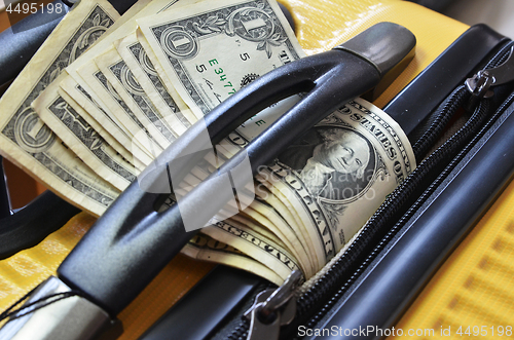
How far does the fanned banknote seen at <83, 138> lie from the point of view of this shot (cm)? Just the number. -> 22.1
